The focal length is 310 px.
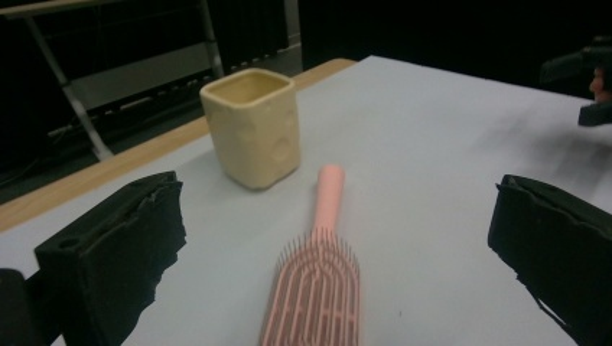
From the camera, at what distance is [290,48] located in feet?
8.487

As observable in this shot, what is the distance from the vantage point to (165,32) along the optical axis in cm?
162.8

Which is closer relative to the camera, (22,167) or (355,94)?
(355,94)

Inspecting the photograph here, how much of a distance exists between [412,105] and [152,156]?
415 mm

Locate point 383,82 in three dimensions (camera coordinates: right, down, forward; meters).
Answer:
(0.142, -0.168, 0.579)

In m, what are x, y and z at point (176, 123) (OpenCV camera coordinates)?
(-0.763, -0.296, 1.843)

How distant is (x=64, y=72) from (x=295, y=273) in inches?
63.86

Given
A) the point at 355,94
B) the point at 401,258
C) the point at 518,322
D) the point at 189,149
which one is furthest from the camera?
the point at 355,94

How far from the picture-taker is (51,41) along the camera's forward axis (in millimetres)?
1310

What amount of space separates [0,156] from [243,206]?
5.379 feet

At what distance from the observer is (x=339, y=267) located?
0.875 feet

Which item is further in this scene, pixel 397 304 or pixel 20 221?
pixel 20 221

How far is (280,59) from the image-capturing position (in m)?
2.481

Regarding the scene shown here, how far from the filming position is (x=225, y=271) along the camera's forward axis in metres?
0.285

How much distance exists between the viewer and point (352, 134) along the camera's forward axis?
17.76 inches

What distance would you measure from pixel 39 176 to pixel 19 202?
4.711ft

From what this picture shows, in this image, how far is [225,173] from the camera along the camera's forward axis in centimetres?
39.8

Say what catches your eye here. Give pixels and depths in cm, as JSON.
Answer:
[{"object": "cup", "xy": [253, 126], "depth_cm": 30.8}, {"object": "hairbrush", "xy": [318, 287], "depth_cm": 25.7}]
